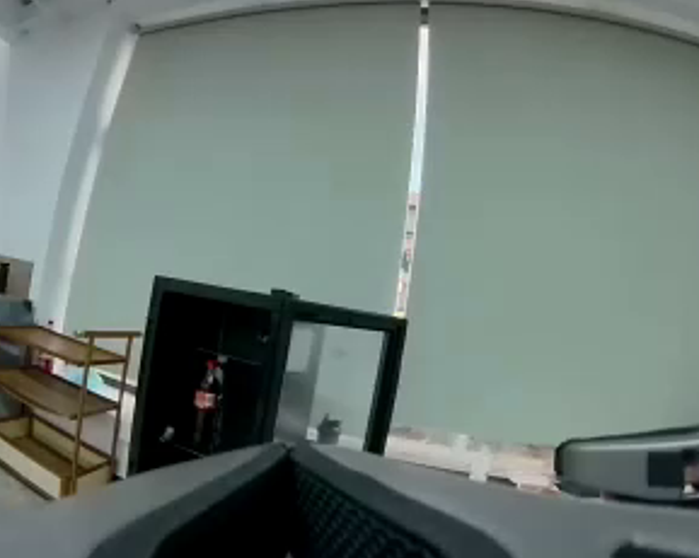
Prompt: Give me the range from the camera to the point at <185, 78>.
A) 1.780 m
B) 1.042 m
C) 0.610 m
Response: A

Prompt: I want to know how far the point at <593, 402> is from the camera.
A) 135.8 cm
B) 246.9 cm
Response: A

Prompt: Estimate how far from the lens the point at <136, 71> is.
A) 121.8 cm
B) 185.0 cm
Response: B

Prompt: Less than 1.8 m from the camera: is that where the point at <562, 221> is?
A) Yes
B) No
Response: A

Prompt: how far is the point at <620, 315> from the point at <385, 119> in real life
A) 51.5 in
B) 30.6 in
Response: A

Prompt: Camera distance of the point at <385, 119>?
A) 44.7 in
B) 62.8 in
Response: B

